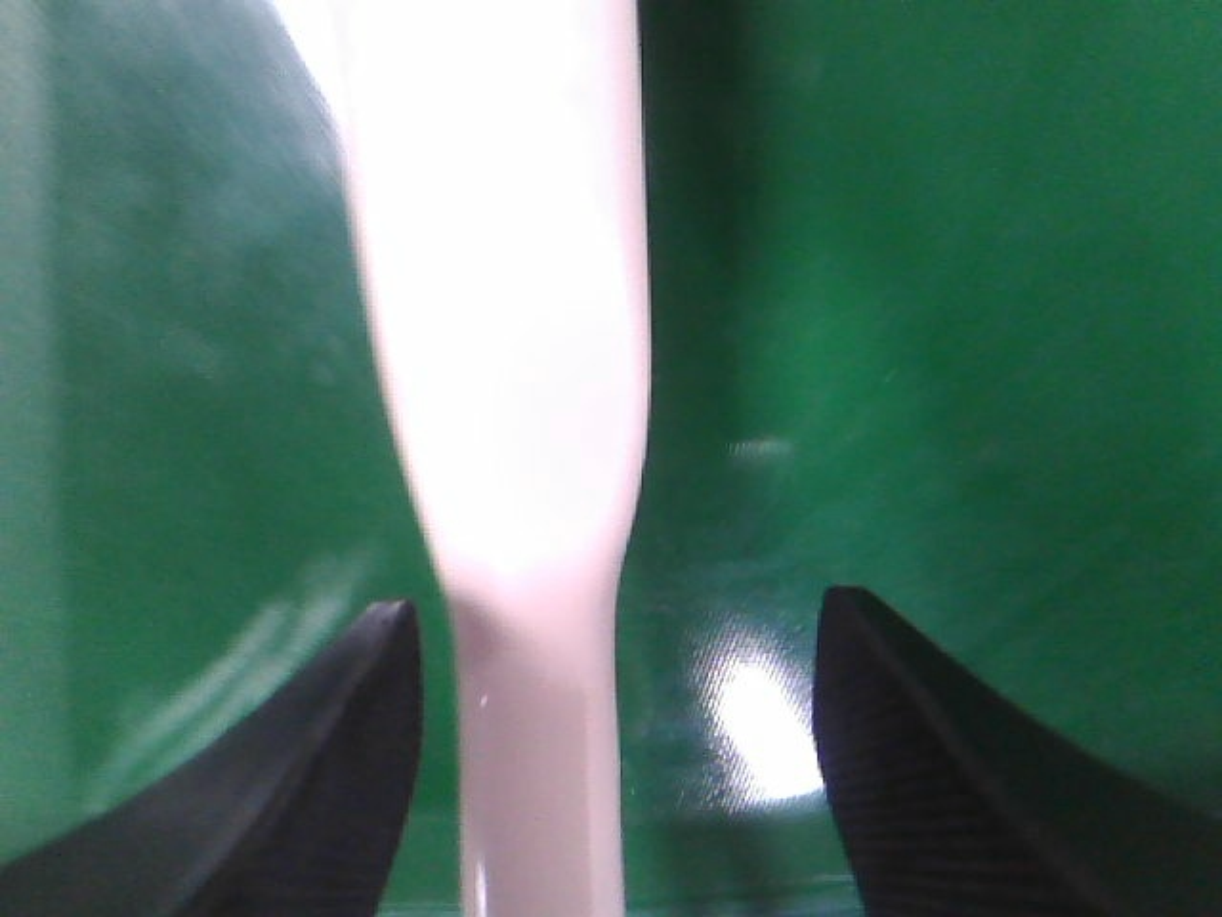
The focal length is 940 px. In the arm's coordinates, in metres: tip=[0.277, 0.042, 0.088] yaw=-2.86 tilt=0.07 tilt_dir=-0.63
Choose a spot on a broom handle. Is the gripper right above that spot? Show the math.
Broom handle: at (505, 381)
Where the gripper would land: (618, 597)
Error right in the image ≈ -0.016 m
Error up in the image ≈ 0.032 m
Image right, in the arm's axes = (cos(yaw), sin(yaw)) = (cos(-2.86), sin(-2.86)) = (-0.961, -0.278)
Image up, in the arm's axes = (-sin(yaw), cos(yaw)) = (0.278, -0.961)
Move = error right × image right + error up × image up = -0.016 × (-0.961, -0.278) + 0.032 × (0.278, -0.961) = (0.024, -0.026) m
Target = tip + move = (0.277, 0.042) + (0.024, -0.026) = (0.301, 0.016) m
Length of the move = √(0.024² + (-0.026)²) = 0.035 m
Lined up (within 0.02 m)? 0.035 ≥ 0.02, so no
